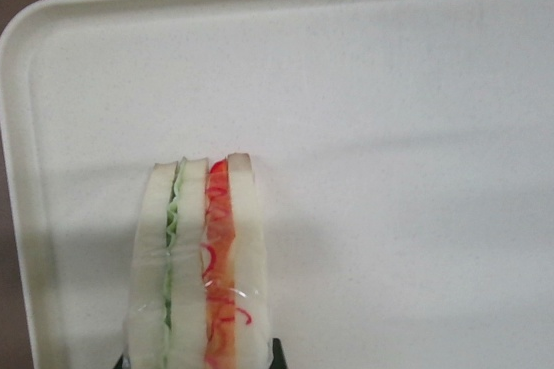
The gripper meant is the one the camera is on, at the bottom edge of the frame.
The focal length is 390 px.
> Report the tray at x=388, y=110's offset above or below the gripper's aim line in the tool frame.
In the tool frame, the vertical correction needed to align with the tray at x=388, y=110 is 0.11m up.
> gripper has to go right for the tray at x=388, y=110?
Yes.
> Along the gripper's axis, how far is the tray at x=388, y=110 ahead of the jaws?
Ignoring sideways offset, the tray at x=388, y=110 is ahead of the fingertips along the gripper's axis by 0.05m.
